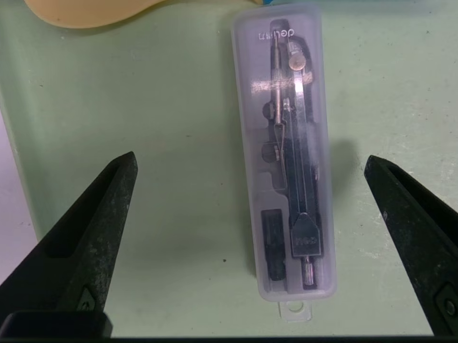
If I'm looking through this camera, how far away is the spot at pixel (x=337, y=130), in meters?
About 0.138 meters from the camera.
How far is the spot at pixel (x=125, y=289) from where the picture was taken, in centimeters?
It's roughly 16.2 centimeters from the lens.
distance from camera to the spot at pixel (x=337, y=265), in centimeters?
It's about 14.8 centimeters away.
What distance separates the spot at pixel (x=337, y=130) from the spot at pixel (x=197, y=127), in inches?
The distance is about 2.5 inches.
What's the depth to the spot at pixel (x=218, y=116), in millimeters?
Maybe 142 millimeters.
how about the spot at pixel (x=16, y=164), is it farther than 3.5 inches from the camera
yes
